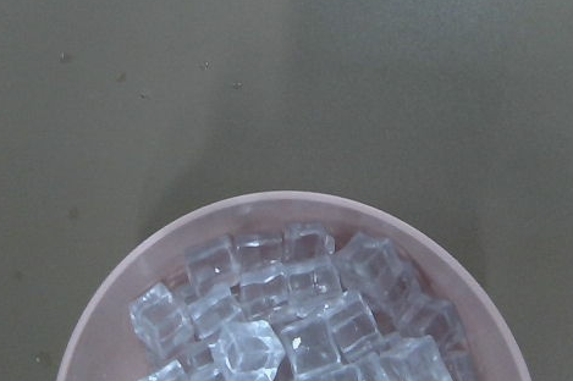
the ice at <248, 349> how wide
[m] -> 0.03m or so.
